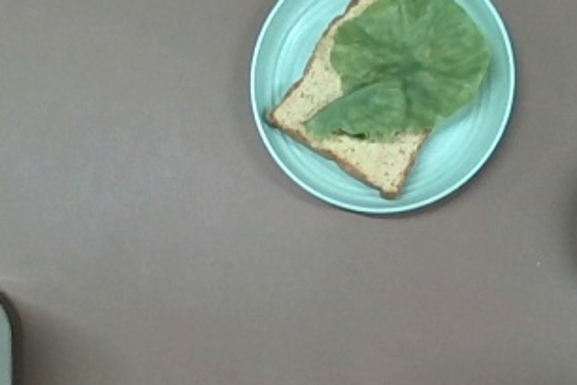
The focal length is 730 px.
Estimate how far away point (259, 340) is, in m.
0.587
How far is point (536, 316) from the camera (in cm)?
56.8
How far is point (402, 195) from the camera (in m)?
0.562
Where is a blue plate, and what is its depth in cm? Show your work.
Pixel: (466, 138)
Edge pixels: (251, 81), (513, 81)
Size in the image = 513 - 251 = 262 px
True size ≈ 19.9 cm
Depth = focal length * true size / size in the image = 730 * 19.9 / 262 = 55.4 cm
